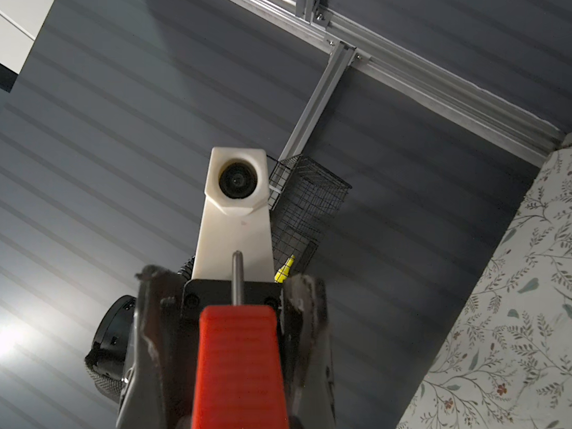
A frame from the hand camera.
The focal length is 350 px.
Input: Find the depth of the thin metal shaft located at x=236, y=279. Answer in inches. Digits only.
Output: 6.4
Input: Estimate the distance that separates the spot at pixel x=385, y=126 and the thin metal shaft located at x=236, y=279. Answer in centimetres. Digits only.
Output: 58.3
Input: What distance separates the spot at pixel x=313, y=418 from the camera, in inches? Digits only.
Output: 4.7
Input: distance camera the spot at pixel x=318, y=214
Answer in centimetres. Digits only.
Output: 65.1
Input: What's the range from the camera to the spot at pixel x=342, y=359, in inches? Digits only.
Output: 25.7
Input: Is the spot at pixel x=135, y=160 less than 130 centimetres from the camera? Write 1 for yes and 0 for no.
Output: 1
